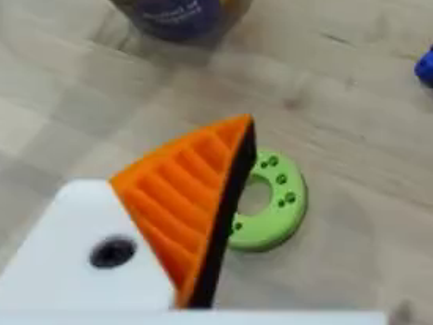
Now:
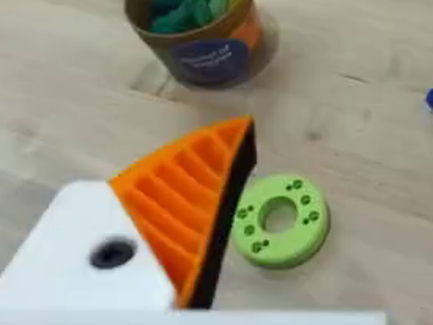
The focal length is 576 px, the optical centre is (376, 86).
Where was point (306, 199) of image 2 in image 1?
[282, 178]
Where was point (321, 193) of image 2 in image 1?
[299, 172]
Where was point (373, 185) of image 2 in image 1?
[355, 162]
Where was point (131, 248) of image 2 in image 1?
on the gripper
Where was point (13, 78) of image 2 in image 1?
out of view
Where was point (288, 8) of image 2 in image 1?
out of view
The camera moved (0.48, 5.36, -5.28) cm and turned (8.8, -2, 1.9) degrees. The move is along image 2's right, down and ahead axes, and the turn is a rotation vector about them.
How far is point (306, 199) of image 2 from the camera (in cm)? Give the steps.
Match in image 1: (282, 178)
Lens distortion: small
Corrected for the turn = (282, 178) rotated by (-8.8, 2, -1.9) degrees = (304, 274)
Parallax in y = 274 - 199 = 75 px
Pixels from centre = 274 - 86 = 188 px
Depth = (focal length · move down - pixels from centre · move ahead) / parallax = (576 · 5.36 - 188 · (-5.28)) / 75 = (3087.36 - (-992.64)) / 75 = 4080 / 75 = 54.4 cm
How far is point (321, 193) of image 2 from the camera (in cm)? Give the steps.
Match in image 1: (299, 172)
Lens distortion: small
Corrected for the turn = (299, 172) rotated by (-8.8, 2, -1.9) degrees = (321, 267)
Parallax in y = 267 - 193 = 74 px
Pixels from centre = 267 - 86 = 181 px
Depth = (focal length · move down - pixels from centre · move ahead) / parallax = (576 · 5.36 - 181 · (-5.28)) / 74 = (3087.36 - (-955.68)) / 74 = 4043.04 / 74 = 54.6 cm
